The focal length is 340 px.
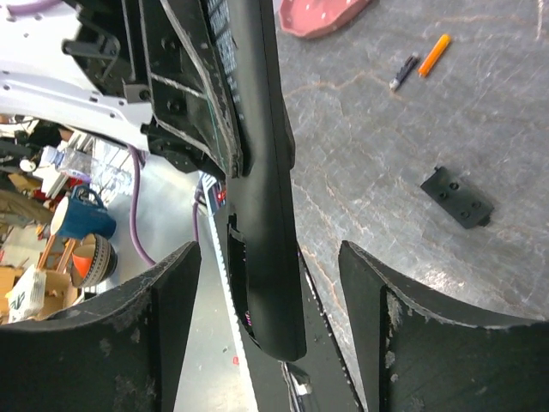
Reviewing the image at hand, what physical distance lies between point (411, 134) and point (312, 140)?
0.421ft

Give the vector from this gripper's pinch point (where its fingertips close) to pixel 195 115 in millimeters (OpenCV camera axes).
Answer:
(-36, -62, 13)

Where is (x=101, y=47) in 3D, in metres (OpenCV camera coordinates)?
(-0.136, -0.126, 0.263)

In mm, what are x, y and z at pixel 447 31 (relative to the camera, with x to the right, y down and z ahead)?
(180, -180, 342)

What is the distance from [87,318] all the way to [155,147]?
1.225ft

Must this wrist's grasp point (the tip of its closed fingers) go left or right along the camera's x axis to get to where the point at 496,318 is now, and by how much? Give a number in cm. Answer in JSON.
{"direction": "right", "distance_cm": 4.6}

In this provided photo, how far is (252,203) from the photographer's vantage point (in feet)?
0.43

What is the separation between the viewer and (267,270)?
0.13 m

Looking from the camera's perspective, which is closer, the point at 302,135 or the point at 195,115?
the point at 195,115

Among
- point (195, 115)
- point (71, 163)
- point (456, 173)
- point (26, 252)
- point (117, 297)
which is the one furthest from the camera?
point (26, 252)

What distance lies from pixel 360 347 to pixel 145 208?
2.138 feet

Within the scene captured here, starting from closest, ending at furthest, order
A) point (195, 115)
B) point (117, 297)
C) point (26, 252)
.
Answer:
point (117, 297), point (195, 115), point (26, 252)

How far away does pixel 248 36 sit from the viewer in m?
0.11

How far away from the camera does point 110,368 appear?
6.6 centimetres

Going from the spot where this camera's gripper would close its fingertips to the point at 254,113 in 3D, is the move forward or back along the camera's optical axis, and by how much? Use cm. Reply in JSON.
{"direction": "back", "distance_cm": 2.9}

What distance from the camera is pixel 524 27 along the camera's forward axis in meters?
0.29

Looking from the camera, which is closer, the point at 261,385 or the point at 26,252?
the point at 261,385

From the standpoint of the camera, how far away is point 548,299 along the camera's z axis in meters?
0.23

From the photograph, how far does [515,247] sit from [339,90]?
0.875 feet

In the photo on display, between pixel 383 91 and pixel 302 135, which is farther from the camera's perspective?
pixel 302 135

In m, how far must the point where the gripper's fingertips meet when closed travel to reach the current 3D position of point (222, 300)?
0.32

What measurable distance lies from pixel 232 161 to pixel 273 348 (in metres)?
0.08

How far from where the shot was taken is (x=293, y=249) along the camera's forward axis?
0.13 m

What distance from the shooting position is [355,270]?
0.12m

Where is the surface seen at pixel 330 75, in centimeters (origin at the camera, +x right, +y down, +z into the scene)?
(7.6, -17.2, 44.0)

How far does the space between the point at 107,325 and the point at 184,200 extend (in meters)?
0.54

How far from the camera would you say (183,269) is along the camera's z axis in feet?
0.39
